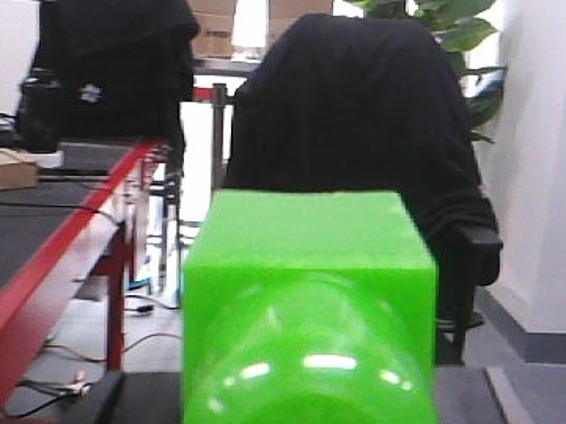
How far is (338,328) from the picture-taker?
3.33 inches

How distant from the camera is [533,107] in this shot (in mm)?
2711

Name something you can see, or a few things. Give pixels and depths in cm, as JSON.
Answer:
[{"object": "green block", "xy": [308, 266], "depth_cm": 9.4}]

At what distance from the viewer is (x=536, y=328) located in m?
2.681

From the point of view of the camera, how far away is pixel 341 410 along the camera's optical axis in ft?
0.262

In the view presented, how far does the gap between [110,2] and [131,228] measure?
0.579 meters

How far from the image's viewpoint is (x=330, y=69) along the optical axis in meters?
1.845

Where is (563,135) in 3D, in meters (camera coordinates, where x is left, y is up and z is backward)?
(-0.905, 0.247, -2.511)

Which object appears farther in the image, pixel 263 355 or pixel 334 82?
pixel 334 82

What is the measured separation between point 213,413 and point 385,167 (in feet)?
5.852

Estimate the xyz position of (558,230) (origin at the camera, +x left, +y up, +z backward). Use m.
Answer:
(-0.914, -0.060, -2.585)

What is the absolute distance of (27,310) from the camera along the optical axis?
989mm

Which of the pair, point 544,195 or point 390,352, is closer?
point 390,352

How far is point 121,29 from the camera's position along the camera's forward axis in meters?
1.964

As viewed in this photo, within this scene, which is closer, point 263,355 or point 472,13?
point 263,355

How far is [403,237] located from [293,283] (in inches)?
0.77

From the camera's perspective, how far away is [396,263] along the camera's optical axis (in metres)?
0.095

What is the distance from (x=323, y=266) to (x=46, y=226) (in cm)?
125.4
